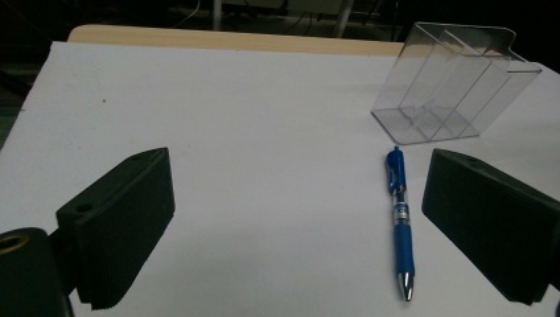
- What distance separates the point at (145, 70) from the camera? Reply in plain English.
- The distance between the lens and the point at (145, 70) is 11.9 in.
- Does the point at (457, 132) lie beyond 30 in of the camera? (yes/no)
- no
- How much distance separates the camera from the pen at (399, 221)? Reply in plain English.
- The pen at (399, 221) sits 8.5 in from the camera.
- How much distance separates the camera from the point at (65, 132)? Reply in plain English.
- By my estimate, the point at (65, 132) is 8.9 in from the camera.
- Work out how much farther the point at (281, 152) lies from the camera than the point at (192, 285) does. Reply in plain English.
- The offset in depth of the point at (281, 152) relative to the point at (192, 285) is 3.5 in.
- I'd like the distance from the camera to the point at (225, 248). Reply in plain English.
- Seen from the camera, the point at (225, 248) lies at a depth of 7.3 in.
